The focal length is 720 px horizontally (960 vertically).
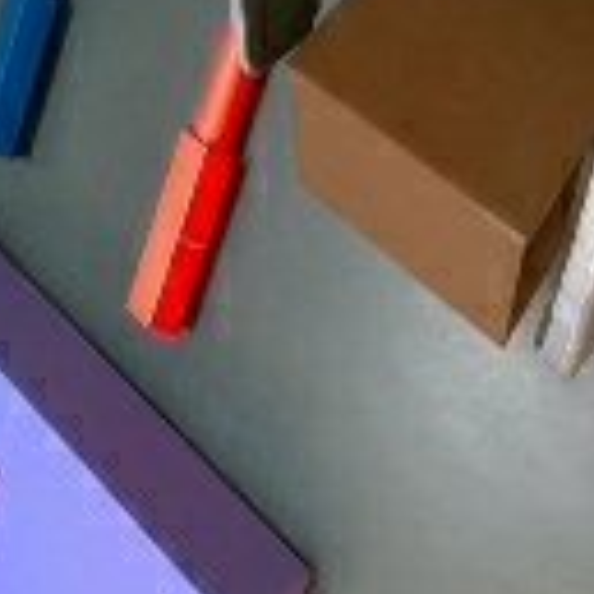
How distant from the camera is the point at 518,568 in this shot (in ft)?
0.737

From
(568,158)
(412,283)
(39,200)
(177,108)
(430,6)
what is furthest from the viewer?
(39,200)

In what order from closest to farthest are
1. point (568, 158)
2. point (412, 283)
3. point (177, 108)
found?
point (568, 158) → point (412, 283) → point (177, 108)

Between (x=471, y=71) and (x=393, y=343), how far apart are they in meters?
0.105

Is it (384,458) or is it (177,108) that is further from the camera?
(177,108)

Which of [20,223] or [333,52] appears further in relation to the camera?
[20,223]

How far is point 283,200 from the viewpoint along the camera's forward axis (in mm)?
266

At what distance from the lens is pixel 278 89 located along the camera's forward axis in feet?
0.875

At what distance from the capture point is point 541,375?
22.1 cm

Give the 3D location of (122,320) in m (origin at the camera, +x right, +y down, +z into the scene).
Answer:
(-0.071, 0.007, 0.302)

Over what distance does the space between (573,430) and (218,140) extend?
142 mm

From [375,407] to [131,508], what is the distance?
0.084 m

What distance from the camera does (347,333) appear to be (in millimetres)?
253

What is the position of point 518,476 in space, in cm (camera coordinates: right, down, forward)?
(7.1, 4.3, 22.5)

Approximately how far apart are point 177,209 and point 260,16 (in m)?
0.110

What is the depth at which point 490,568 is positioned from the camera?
9.01 inches

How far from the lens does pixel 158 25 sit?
11.52 inches

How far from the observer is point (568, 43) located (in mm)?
153

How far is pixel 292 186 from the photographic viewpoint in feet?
0.865

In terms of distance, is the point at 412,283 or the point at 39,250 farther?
the point at 39,250

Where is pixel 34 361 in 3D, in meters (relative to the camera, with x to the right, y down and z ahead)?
(-0.095, 0.018, 0.272)

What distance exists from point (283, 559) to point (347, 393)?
1.92 inches

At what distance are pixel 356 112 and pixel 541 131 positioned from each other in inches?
1.49
